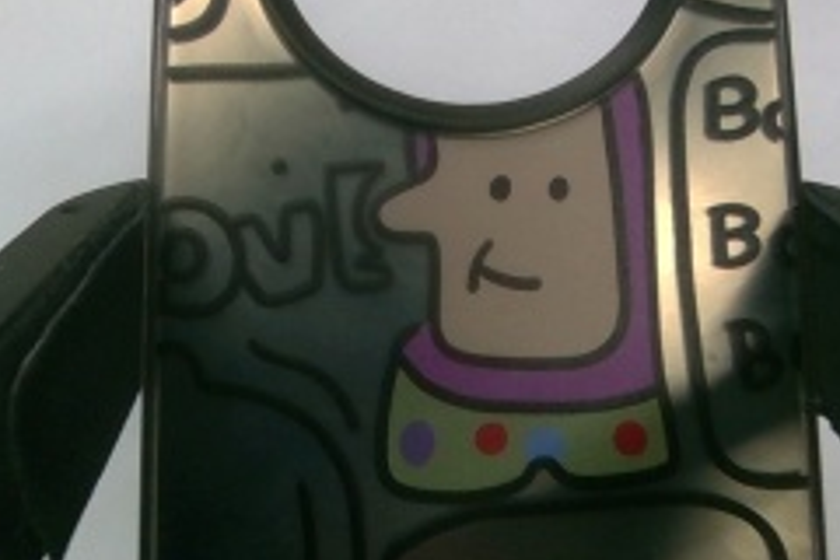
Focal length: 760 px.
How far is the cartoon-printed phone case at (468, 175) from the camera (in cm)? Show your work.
Actual size ≈ 7.2 cm
Edges: (155, 175), (792, 175)
Size in pixels = 792 - 155 = 637 px
Distance = focal length * actual size / size in pixels = 760 * 7.2 / 637 = 8.6 cm
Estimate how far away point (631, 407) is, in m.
0.08
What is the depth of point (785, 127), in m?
0.09
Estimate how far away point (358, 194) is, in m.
0.08
